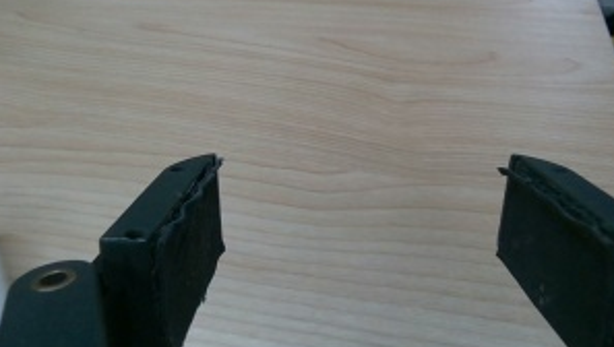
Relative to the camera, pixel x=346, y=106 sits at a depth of 0.220m.
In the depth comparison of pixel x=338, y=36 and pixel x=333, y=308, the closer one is pixel x=333, y=308.
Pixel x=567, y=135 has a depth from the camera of 0.198m.
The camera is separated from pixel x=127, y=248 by 0.067m.
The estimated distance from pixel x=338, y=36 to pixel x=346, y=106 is 0.060m.
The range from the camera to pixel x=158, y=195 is 0.082m.
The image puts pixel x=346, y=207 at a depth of 0.184m.
